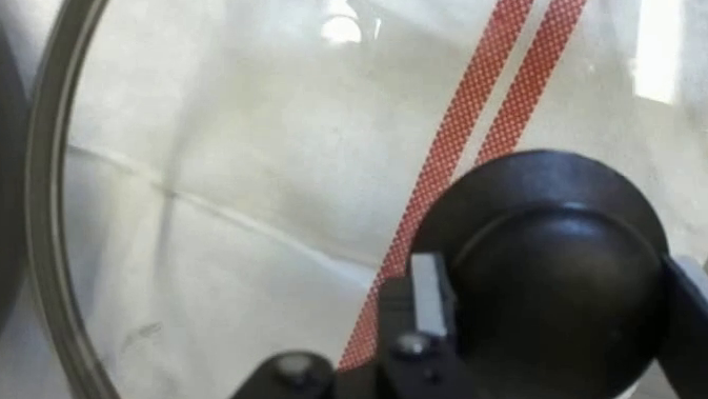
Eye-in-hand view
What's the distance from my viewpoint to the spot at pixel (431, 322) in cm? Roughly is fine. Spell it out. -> thirteen centimetres
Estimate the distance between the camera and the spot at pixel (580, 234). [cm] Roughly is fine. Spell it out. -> fifteen centimetres
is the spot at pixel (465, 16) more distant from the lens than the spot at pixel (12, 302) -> no
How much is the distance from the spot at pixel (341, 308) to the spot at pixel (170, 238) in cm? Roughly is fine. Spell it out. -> six centimetres
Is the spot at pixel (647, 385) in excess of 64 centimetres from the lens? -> no
